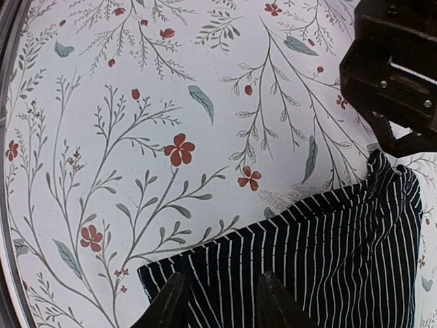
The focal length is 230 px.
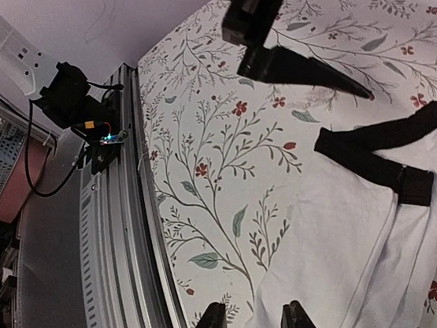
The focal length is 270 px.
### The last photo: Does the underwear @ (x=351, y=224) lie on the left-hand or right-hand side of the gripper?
right

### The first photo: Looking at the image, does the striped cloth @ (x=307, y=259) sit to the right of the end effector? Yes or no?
yes

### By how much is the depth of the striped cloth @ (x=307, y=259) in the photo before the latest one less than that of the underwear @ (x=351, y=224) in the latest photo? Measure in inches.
1.1 inches

